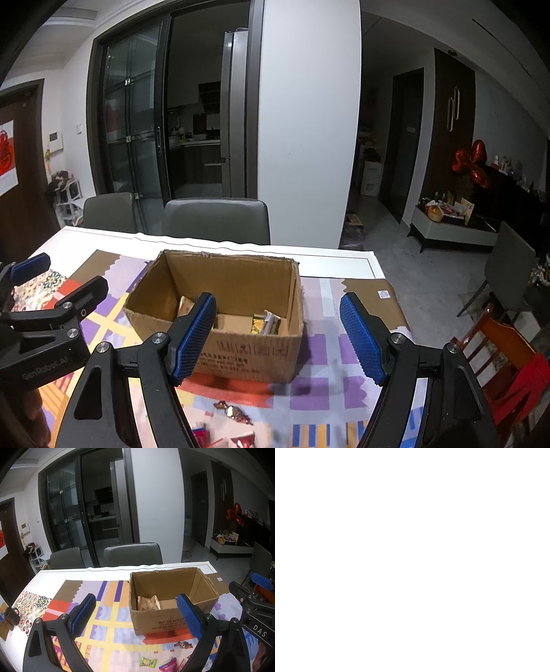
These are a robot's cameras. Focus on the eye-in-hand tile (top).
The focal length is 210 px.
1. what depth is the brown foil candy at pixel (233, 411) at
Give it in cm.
22.5 cm
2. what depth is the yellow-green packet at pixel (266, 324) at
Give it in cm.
35.2 cm
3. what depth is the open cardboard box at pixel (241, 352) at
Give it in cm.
22.4 cm
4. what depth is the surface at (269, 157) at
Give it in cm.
123.9 cm
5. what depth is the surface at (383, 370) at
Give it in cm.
6.4 cm
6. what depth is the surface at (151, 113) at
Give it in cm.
120.0 cm
